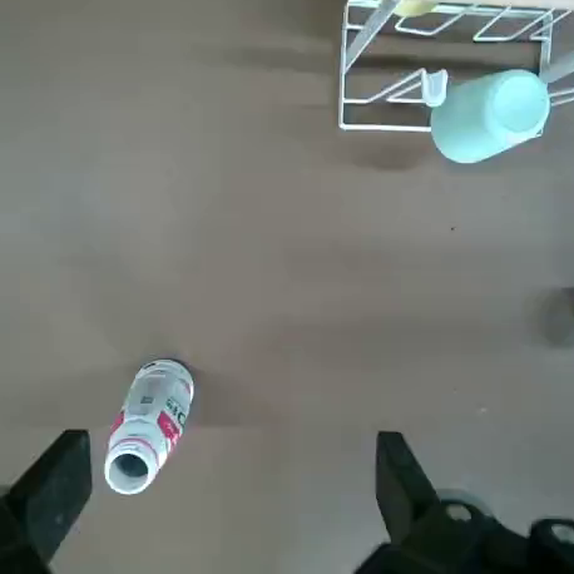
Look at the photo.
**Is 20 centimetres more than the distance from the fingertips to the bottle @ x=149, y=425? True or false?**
false

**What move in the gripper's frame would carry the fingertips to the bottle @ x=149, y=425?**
8.9 centimetres left, 10.0 centimetres down and 23.3 centimetres forward

